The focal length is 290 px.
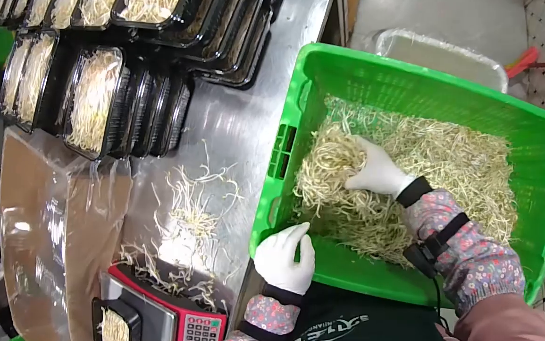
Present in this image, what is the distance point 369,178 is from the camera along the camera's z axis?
474 mm

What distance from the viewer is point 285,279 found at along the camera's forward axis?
17.58 inches

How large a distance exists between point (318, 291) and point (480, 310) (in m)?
0.457

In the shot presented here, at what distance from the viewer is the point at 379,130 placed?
0.715 m

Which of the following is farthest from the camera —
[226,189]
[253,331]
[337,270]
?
[226,189]

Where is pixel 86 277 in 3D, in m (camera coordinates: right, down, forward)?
(-0.436, 0.259, 0.546)

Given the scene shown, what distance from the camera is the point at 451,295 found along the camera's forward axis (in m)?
0.339

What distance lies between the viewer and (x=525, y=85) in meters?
1.113

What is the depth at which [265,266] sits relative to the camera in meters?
0.468

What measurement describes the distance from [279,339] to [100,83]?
1.627ft

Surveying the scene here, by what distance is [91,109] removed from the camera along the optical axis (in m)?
0.396

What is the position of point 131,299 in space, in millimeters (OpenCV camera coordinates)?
(-317, 295, 551)

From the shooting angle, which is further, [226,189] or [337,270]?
[226,189]

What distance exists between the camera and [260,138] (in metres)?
0.580

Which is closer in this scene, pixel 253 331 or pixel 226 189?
pixel 253 331

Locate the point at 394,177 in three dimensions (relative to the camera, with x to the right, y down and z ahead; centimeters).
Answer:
(20.3, 1.4, 45.5)

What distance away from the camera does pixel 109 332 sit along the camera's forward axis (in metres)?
0.493

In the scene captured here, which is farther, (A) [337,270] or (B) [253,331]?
(A) [337,270]

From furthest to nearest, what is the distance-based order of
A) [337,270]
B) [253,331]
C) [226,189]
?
[226,189], [337,270], [253,331]

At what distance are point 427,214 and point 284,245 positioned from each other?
230 millimetres

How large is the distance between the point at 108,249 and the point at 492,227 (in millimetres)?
906

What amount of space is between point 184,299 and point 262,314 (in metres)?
0.294

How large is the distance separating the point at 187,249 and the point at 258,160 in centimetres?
26.3
